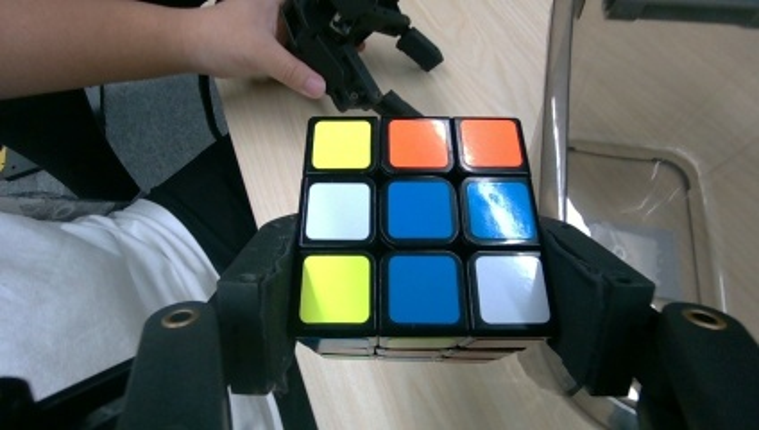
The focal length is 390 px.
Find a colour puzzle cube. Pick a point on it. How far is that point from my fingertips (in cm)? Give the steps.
Where the fingertips would meet: at (409, 237), depth ≈ 11.2 cm
Colour puzzle cube: at (423, 287), depth ≈ 8.4 cm
Ahead = object depth - fingertip depth = 8.4 - 11.2 = -2.8 cm
Right of the fingertips ≈ 0.1 cm
Down from the fingertips ≈ 0.9 cm
Distance = sqrt(ahead^2 + right^2 + down^2) = sqrt((-2.8)^2 + 0.1^2 + 0.9^2) = 2.9 cm
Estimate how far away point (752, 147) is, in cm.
26.5
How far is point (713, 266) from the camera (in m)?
0.264
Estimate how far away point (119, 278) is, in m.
0.282
